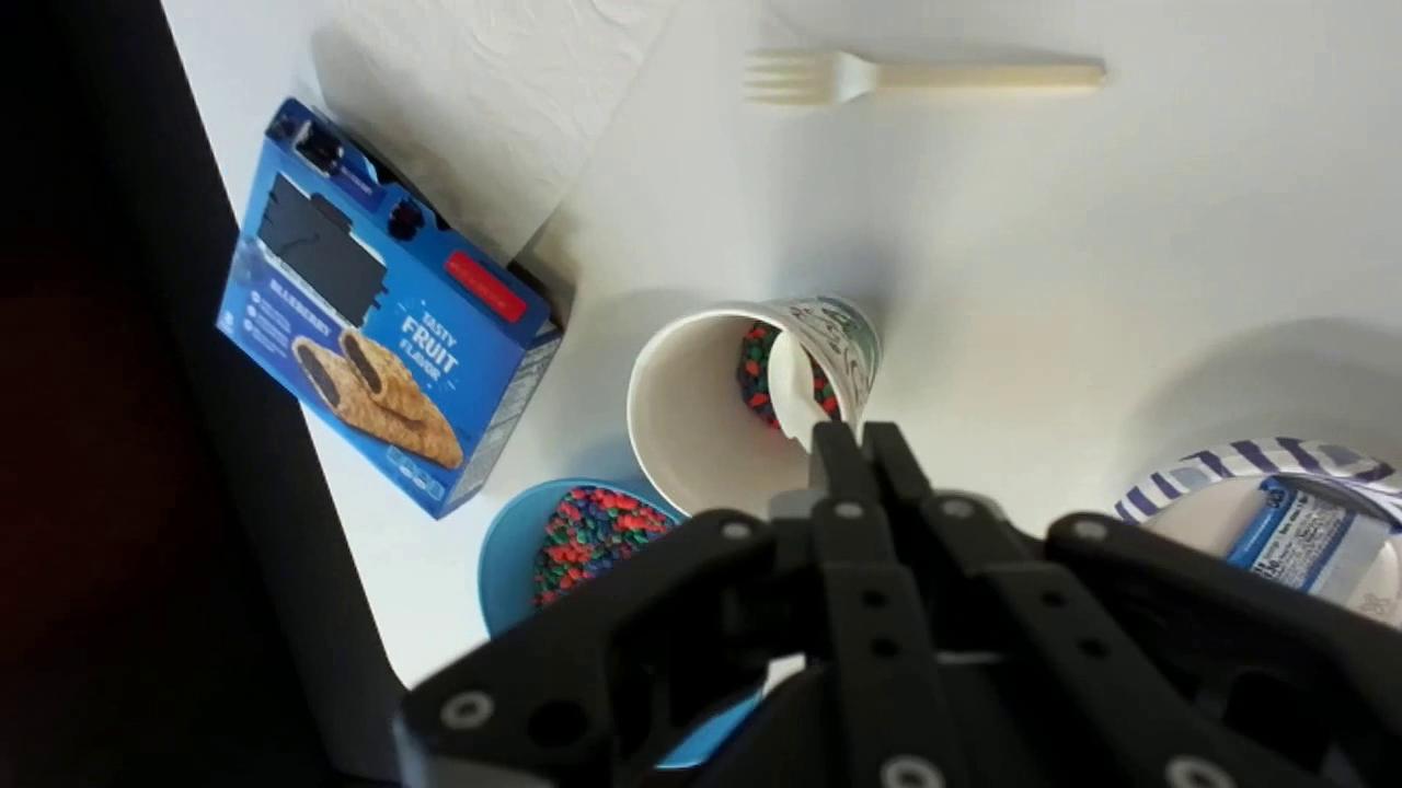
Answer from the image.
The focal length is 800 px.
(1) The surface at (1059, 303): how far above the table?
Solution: Its height is 0.0 cm.
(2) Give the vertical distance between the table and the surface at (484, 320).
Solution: It's 4.1 cm up.
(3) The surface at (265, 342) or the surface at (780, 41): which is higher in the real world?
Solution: It's the surface at (265, 342).
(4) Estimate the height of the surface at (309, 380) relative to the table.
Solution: It's 4.2 cm up.
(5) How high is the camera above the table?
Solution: The camera is at 38.3 cm.
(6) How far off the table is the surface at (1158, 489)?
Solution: It's 3.3 cm up.
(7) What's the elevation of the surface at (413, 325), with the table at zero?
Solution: It's 4.2 cm up.
